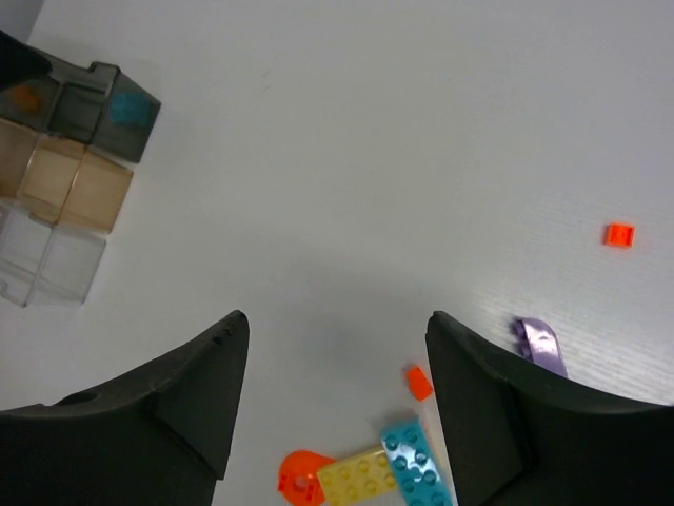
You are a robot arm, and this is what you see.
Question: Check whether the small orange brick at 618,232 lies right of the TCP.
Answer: Yes

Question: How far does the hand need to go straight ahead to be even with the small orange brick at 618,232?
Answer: About 131 mm

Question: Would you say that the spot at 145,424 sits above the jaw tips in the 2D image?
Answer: No

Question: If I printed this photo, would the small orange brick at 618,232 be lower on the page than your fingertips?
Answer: No

